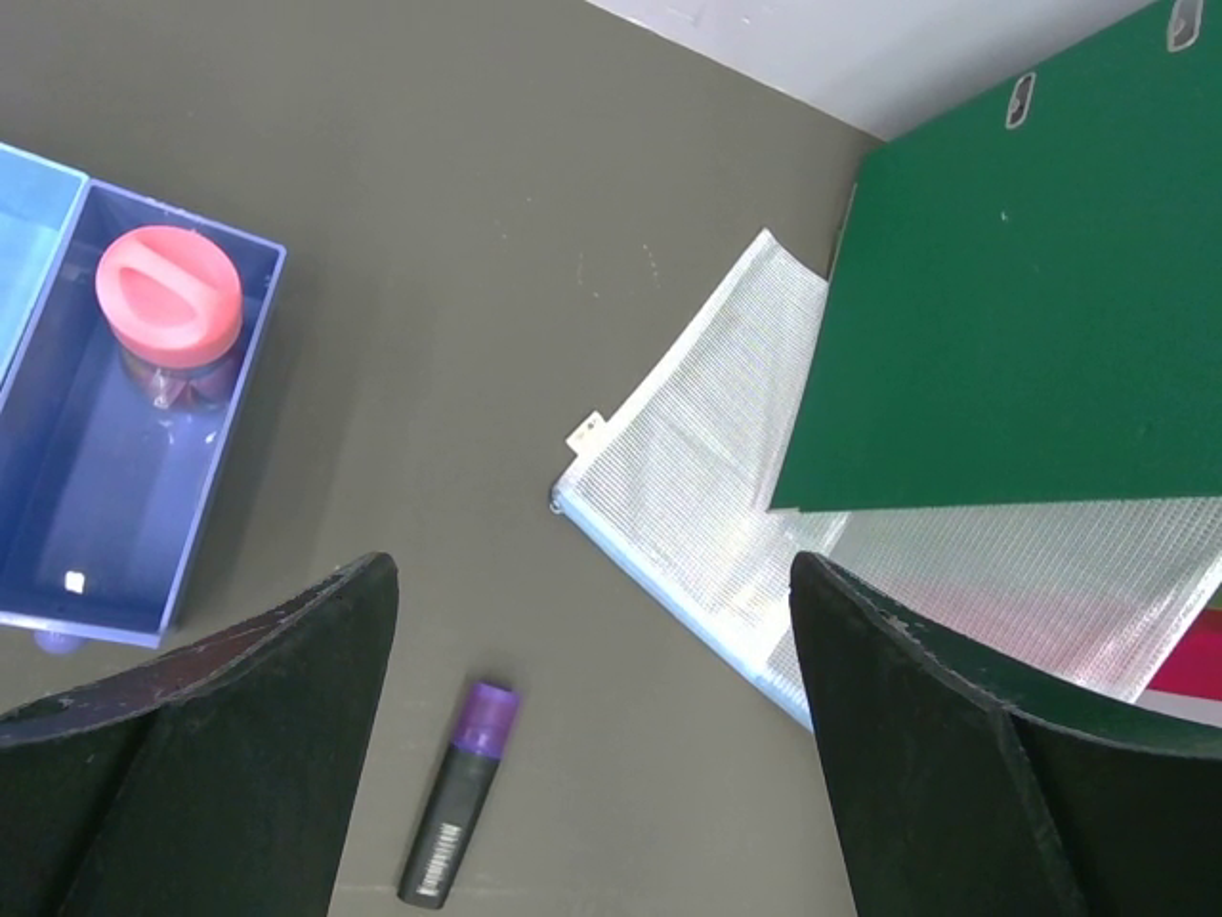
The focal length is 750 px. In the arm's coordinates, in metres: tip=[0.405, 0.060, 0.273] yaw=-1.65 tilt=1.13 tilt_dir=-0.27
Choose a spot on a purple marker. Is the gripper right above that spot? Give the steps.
Purple marker: at (482, 734)
Where the gripper would land: (408, 604)
Gap right in the picture ≈ 0.038 m
Gap up in the picture ≈ -0.063 m
Picture right, in the arm's axes = (cos(yaw), sin(yaw)) = (cos(-1.65), sin(-1.65)) = (-0.079, -0.997)
Picture up, in the arm's axes = (-sin(yaw), cos(yaw)) = (0.997, -0.079)
Move = gap right × picture right + gap up × picture up = 0.038 × (-0.079, -0.997) + (-0.063) × (0.997, -0.079) = (-0.066, -0.033) m
Goal = tip + move = (0.405, 0.060) + (-0.066, -0.033) = (0.339, 0.027) m
Distance to move = √((-0.066)² + (-0.033)²) = 0.074 m
Lined up (within 0.02 m)? 0.074 ≥ 0.02, so no
